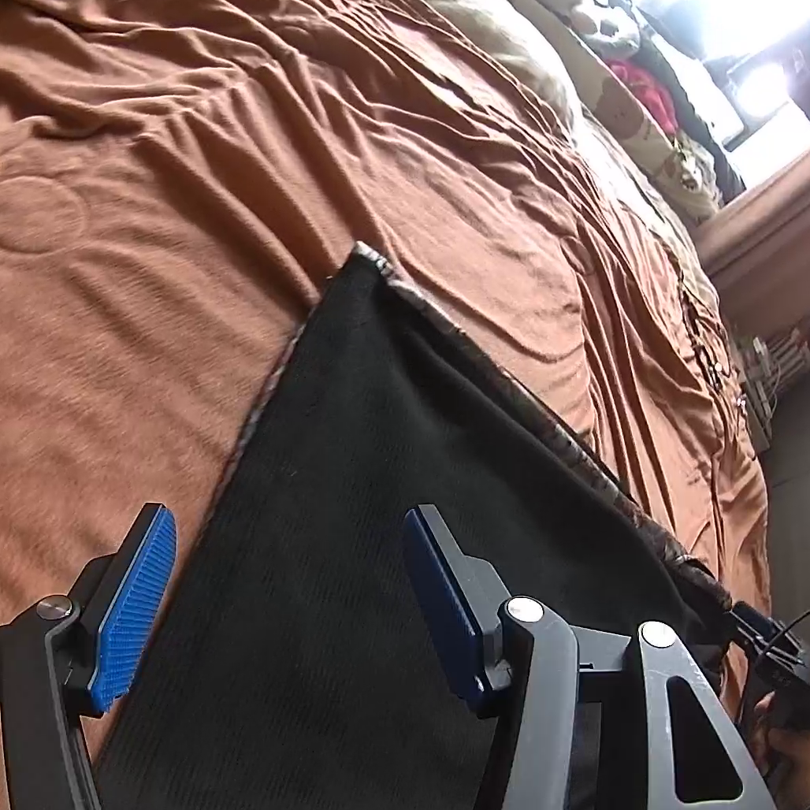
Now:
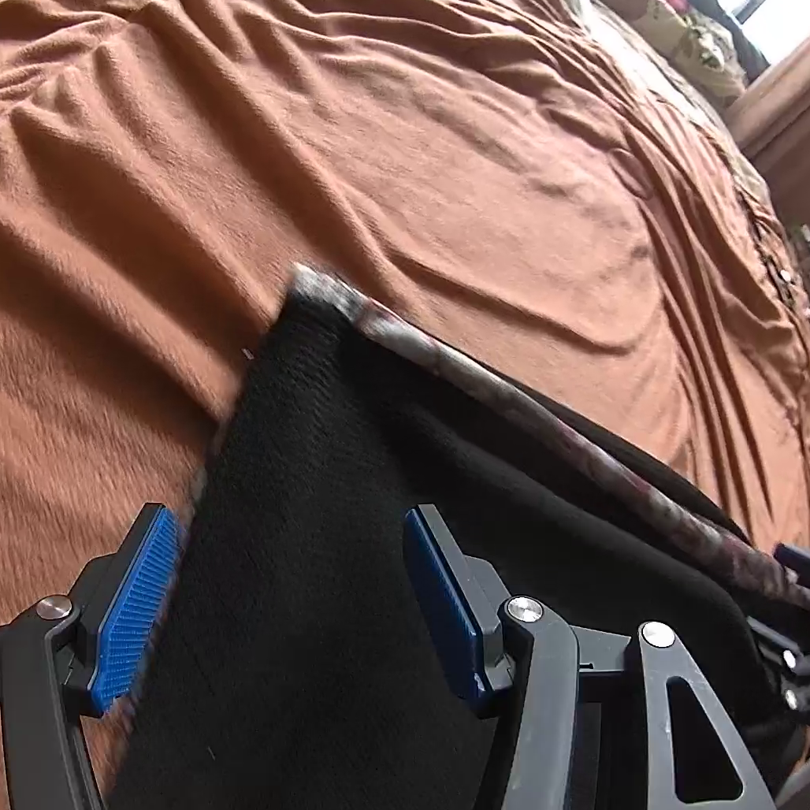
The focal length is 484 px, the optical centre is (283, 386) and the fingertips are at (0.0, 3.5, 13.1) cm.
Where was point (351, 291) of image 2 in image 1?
[385, 262]
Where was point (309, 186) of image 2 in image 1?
[358, 210]
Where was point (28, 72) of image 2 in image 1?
[190, 90]
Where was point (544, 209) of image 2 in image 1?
[501, 263]
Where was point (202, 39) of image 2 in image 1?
[298, 101]
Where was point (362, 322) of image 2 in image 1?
[388, 278]
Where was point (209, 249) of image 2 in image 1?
[309, 225]
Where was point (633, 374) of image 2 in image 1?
[552, 375]
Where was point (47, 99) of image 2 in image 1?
[206, 113]
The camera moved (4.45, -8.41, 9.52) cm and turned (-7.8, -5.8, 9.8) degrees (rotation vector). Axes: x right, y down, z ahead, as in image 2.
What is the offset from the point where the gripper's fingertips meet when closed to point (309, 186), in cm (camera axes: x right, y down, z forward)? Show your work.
In image 1: (358, 210)
Lens distortion: too large to triangulate
Estimated depth: about 17.4 cm
Right of the camera: about 1.0 cm
Down from the camera: about -7.7 cm
Offset = (right, down, depth) - fingertips = (1.0, -7.7, 17.4) - (0.0, 3.5, 13.1) = (1.0, -11.2, 4.3) cm
Would closing now pinch that exact spot? no
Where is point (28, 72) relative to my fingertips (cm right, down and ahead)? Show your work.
In image 1: (190, 90)
Lens distortion: too large to triangulate
Estimated depth: about 16.3 cm
Right of the camera: about -11.6 cm
Down from the camera: about -14.4 cm
Offset = (right, down, depth) - fingertips = (-11.6, -14.4, 16.3) - (0.0, 3.5, 13.1) = (-11.6, -17.9, 3.2) cm
Would closing now pinch that exact spot? no
